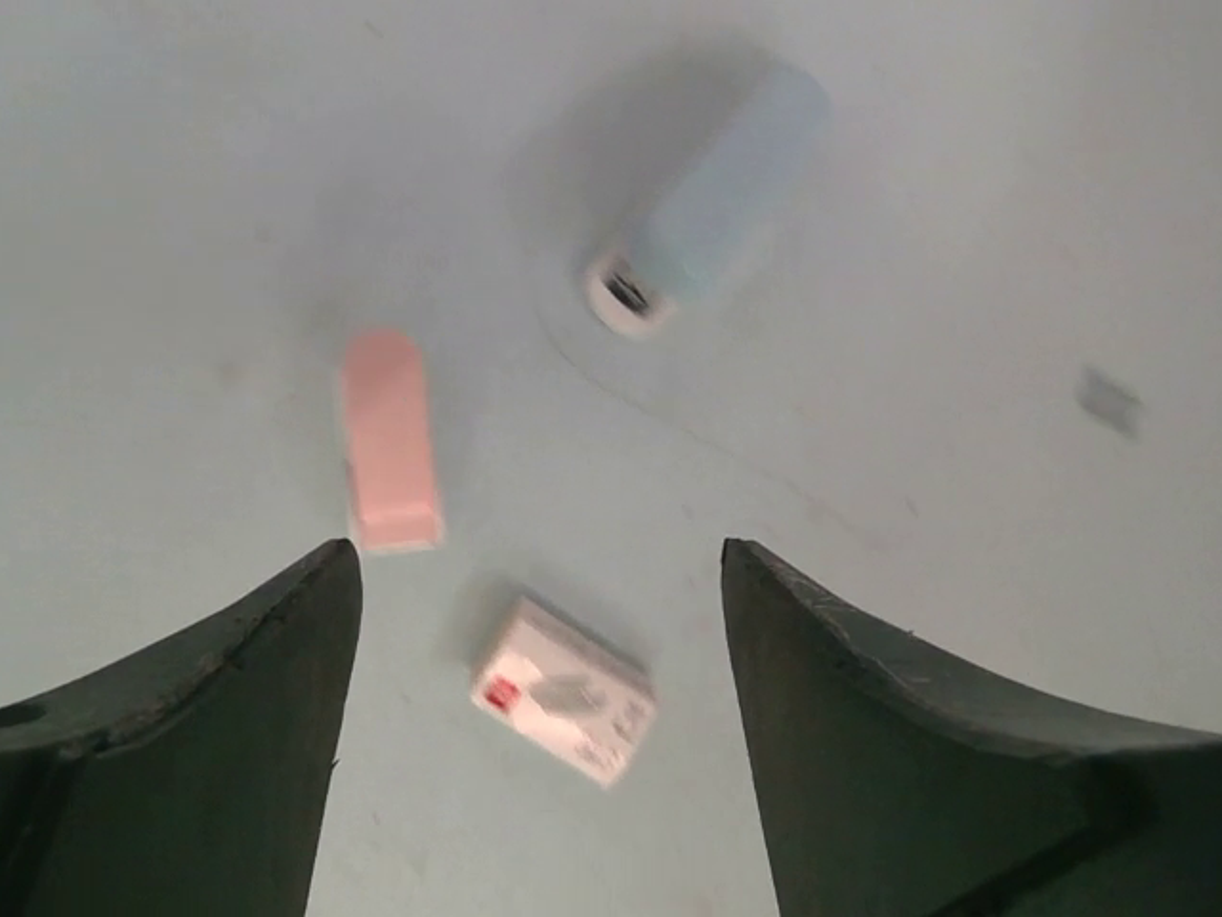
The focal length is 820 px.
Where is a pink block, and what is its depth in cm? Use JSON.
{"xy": [394, 507], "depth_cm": 23.3}
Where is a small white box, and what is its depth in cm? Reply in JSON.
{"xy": [558, 688], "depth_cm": 25.1}
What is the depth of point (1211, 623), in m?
0.33
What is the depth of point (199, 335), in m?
0.26
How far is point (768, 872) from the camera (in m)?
0.28
